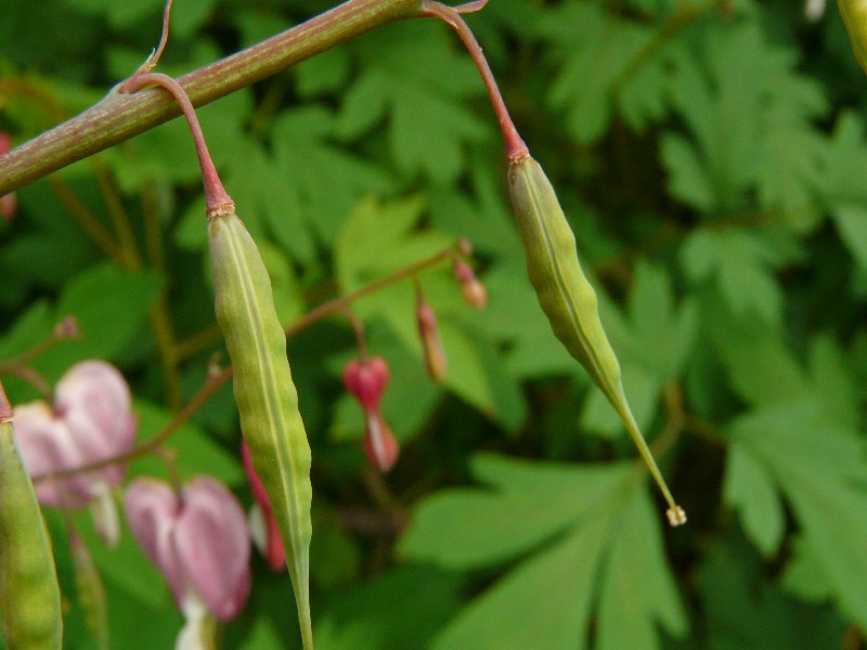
Input: Sanity check: how long is the pink bleeding heart flower at [79, 441] really?
Output: 1 in
Input: Identify the one closer to the camera: the pink bleeding heart flower at [79, 441] or the reddish stem at [198, 139].
Output: the reddish stem
Input: Find the distance between the elongated seed pod at [570, 296] and the camera.
Output: 5 in
